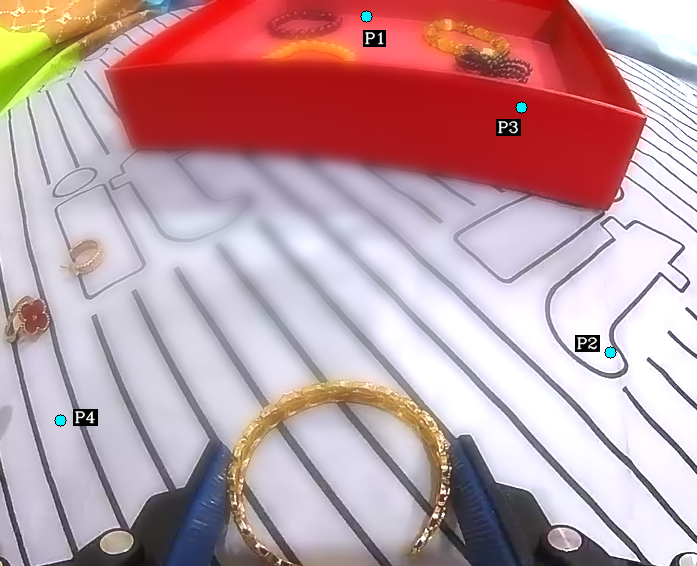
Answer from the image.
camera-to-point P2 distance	14.0 centimetres
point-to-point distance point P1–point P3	26.0 centimetres
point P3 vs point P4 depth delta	3.2 centimetres
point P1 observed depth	35.7 centimetres
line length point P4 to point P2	18.7 centimetres
